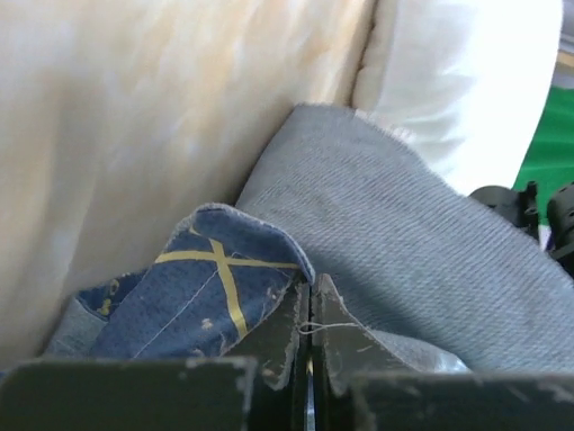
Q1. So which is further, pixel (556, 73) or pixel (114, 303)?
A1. pixel (556, 73)

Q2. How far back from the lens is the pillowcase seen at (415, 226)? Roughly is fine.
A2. around 0.23 metres

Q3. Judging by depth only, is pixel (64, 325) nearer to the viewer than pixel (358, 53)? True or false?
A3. true

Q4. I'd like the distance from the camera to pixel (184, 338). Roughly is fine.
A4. around 0.15 metres

